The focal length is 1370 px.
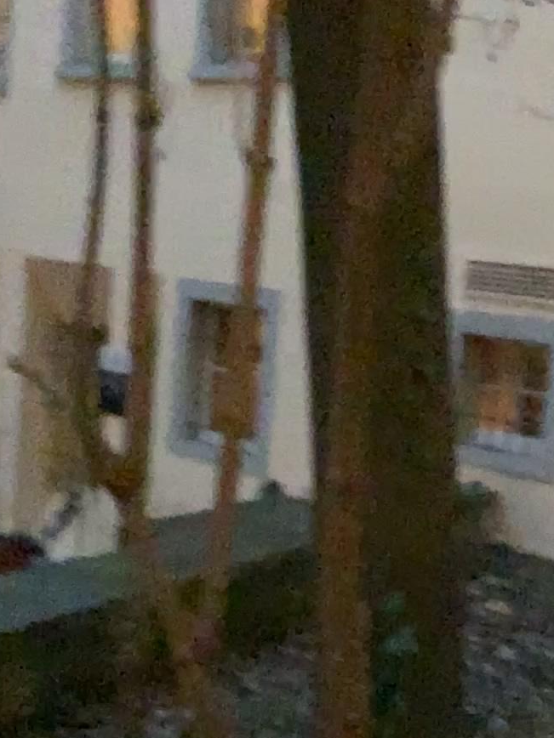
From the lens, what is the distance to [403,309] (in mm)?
3078

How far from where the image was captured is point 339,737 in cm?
185

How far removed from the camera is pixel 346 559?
1.86 metres

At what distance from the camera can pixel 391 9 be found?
3.05 meters

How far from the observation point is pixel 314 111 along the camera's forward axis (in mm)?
3026

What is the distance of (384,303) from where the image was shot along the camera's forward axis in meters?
3.08

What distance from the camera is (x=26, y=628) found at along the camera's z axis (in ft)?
14.5

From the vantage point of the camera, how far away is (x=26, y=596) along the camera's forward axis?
434cm

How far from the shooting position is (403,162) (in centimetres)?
310
